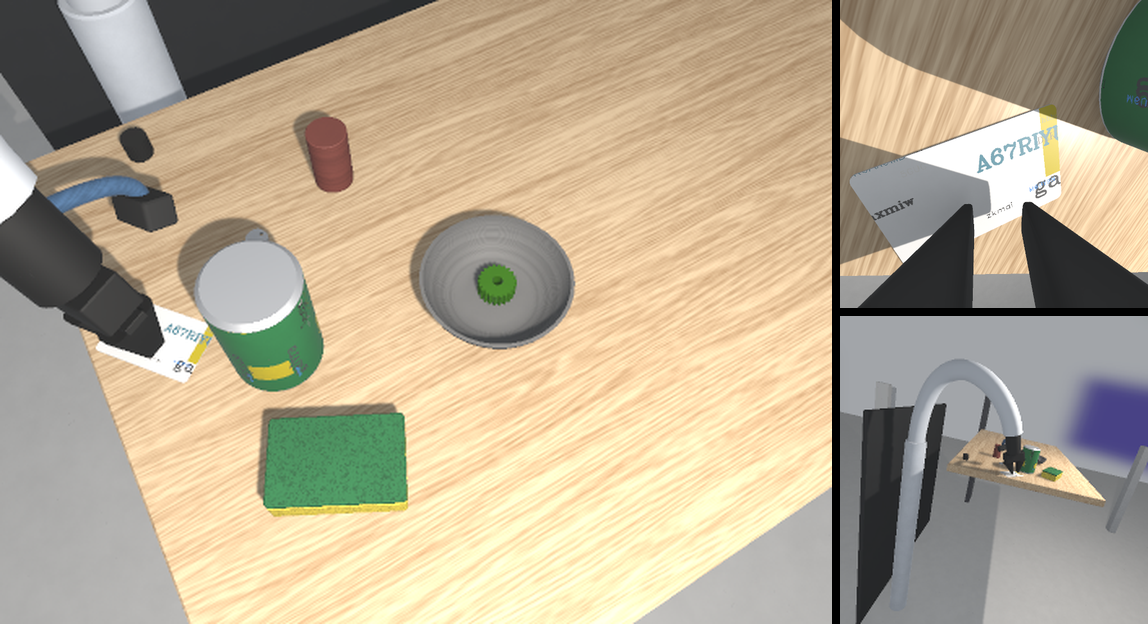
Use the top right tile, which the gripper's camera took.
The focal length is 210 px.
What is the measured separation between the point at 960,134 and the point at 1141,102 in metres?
0.068

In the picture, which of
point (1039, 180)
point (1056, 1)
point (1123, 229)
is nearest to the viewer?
point (1056, 1)

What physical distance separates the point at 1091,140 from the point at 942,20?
0.289ft

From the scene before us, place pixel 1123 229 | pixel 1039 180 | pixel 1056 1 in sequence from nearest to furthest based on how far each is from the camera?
pixel 1056 1, pixel 1039 180, pixel 1123 229

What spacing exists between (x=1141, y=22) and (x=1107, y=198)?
10.0 cm

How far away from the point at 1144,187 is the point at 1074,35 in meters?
0.121

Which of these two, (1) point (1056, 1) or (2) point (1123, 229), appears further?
(2) point (1123, 229)

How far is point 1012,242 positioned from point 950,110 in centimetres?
8.3

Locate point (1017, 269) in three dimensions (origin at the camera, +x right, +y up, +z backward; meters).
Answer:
(0.014, -0.071, -0.132)

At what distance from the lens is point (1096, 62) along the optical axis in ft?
0.307

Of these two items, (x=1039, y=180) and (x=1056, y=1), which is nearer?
(x=1056, y=1)

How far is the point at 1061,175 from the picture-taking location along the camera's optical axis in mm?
114

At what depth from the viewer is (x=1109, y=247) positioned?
167 mm

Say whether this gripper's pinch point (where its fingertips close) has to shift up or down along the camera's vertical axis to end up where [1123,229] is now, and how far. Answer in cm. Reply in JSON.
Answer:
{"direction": "down", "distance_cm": 3.0}

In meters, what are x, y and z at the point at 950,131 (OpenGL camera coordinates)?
(-0.017, 0.009, -0.080)

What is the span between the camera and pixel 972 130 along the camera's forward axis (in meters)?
0.083

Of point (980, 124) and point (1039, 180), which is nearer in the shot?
point (980, 124)

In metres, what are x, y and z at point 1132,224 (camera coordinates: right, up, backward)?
(0.106, -0.054, -0.166)

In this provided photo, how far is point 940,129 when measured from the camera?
0.078 meters

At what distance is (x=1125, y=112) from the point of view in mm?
88

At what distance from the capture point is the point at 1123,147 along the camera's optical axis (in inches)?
4.89

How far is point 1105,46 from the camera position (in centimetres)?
9.2

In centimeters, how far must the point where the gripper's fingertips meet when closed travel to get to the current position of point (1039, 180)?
2.9

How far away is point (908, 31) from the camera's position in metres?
0.063

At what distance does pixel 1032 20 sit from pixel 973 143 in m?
0.049

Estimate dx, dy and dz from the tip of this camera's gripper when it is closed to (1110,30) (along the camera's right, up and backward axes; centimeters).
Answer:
(4.7, 7.9, 0.3)
